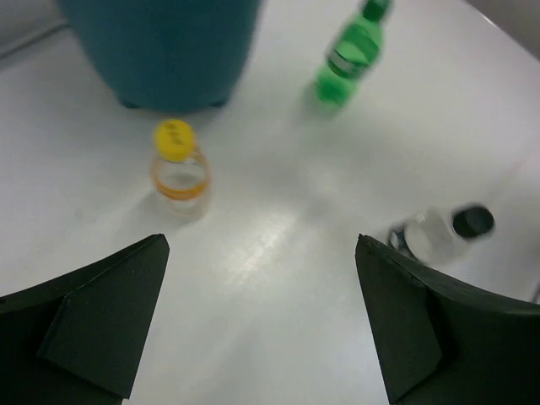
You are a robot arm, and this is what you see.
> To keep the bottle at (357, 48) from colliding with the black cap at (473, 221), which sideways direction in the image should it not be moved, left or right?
Right
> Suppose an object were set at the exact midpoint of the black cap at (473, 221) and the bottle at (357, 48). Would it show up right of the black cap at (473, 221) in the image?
No
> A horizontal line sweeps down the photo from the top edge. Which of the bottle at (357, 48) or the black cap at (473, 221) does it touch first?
The bottle
